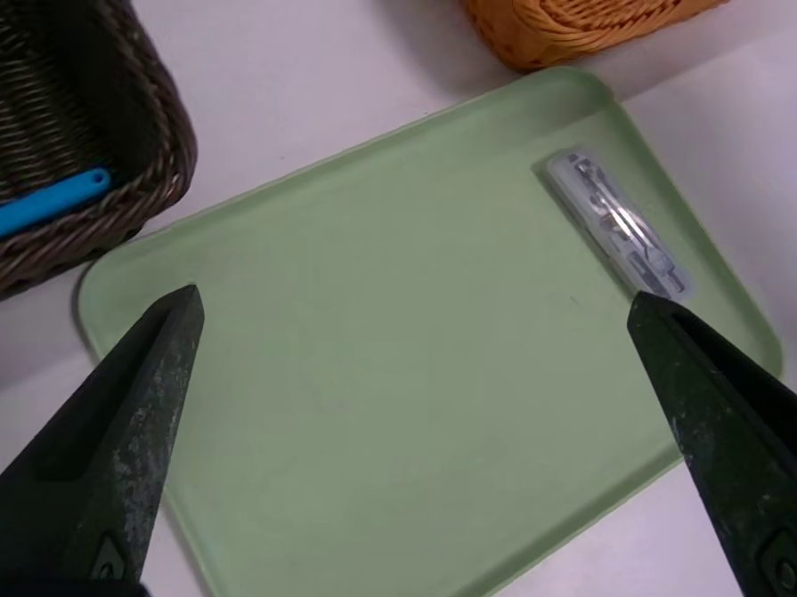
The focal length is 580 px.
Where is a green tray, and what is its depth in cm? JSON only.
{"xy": [424, 425], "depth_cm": 33.6}
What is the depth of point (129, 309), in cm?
32.7
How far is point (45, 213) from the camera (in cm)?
32.0
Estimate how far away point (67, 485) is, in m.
0.073
